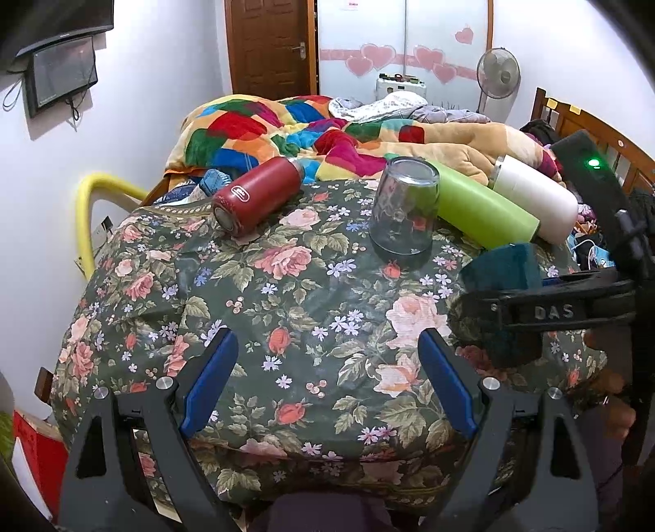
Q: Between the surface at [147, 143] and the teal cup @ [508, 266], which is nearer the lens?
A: The teal cup @ [508, 266] is in front.
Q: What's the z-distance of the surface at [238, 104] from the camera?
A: It's 68.5 cm away.
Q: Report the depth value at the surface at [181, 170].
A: The depth is 64.9 cm.
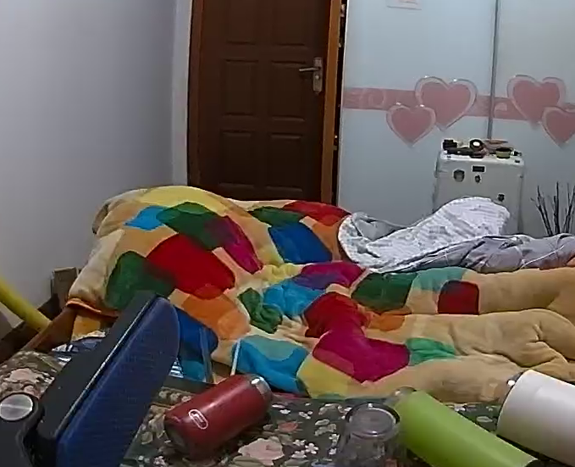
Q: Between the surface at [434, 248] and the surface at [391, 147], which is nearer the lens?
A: The surface at [434, 248] is in front.
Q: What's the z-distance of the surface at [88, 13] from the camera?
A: It's 194.6 cm away.
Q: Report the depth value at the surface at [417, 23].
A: The depth is 215.4 cm.
